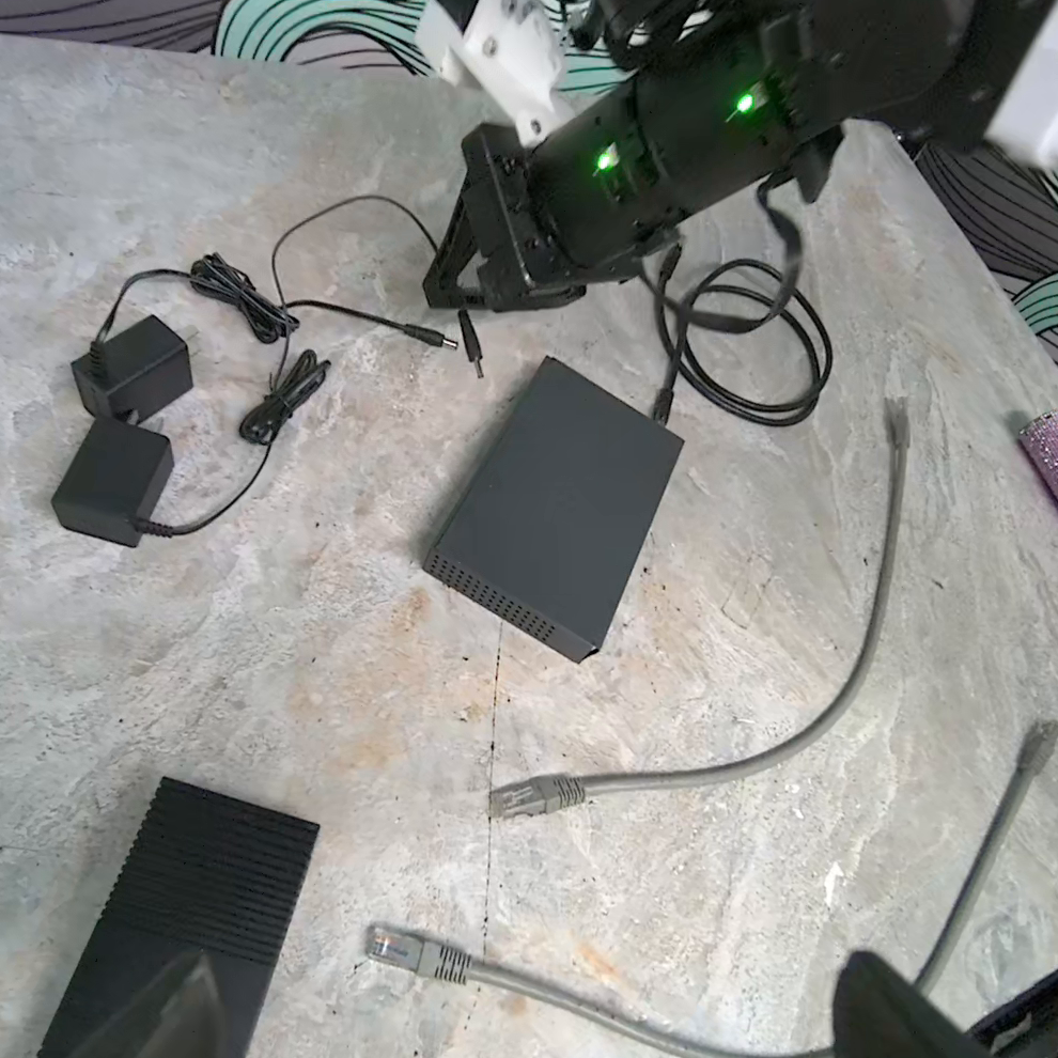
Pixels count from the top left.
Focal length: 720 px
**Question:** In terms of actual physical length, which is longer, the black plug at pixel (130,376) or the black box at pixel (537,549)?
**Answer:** black box

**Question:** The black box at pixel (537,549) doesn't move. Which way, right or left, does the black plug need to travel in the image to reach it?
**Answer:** right

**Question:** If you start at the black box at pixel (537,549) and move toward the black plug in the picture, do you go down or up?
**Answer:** up

